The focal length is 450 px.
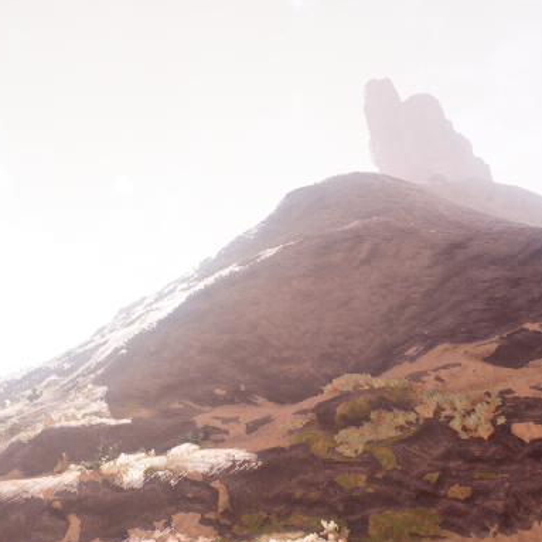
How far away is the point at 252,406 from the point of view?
13569mm

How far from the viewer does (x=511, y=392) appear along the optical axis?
9.11 meters

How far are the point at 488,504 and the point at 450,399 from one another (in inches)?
98.6

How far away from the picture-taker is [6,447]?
534 inches

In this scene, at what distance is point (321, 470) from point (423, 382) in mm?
4001

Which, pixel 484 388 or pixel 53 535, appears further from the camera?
pixel 484 388

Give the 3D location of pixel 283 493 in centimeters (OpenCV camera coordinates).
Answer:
(17, 394, 813)

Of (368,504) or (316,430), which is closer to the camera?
(368,504)

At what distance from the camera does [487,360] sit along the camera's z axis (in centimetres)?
1193

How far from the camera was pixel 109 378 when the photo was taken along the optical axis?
17325 mm

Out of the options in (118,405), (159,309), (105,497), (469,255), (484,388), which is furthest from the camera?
(159,309)

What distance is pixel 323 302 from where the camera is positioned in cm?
1838

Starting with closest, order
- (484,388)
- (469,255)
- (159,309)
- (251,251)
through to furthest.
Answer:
(484,388)
(469,255)
(159,309)
(251,251)

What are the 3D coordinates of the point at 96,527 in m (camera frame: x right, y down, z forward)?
(-3.34, 4.89, 8.29)

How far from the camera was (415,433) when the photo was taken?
8841mm

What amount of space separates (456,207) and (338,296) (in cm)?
2106

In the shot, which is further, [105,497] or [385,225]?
[385,225]

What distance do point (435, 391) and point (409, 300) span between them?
6.37m

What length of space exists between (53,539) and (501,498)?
303 inches

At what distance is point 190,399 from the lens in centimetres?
1416

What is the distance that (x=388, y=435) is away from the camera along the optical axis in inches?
358

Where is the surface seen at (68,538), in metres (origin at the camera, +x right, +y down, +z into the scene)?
(-3.84, 5.06, 8.13)

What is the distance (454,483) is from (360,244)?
13.3 metres
